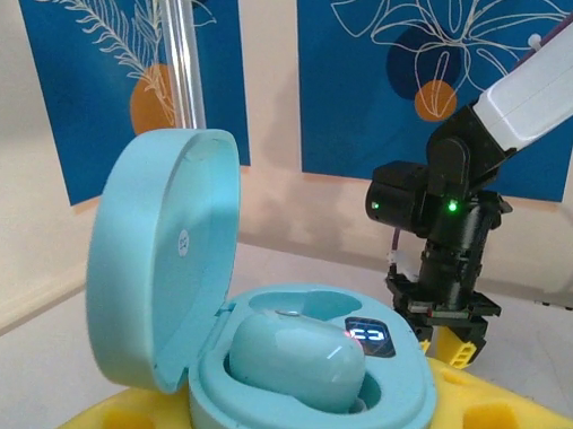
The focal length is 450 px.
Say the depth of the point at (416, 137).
I'd say 68.7 centimeters.

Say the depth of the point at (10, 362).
I'd say 54.8 centimeters.

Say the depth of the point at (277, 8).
I'd say 73.2 centimeters.

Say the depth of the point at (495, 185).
I'd say 64.9 centimeters.

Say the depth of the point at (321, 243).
I'd say 84.2 centimeters.

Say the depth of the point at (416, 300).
I'd say 42.9 centimeters.

